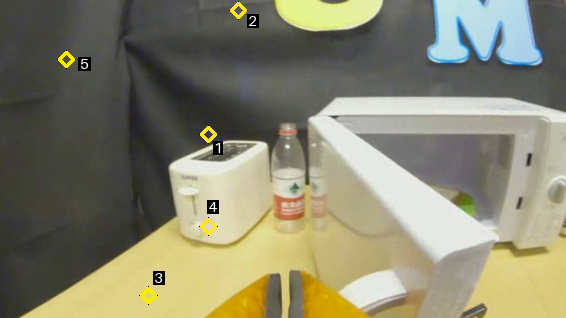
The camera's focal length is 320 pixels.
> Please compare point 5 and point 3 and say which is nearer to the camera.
point 3
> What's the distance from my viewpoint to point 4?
about 56.4 cm
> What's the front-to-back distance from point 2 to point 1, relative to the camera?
about 13.1 cm
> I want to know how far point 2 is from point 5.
about 52.9 cm
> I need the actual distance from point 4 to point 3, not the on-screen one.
about 19.2 cm
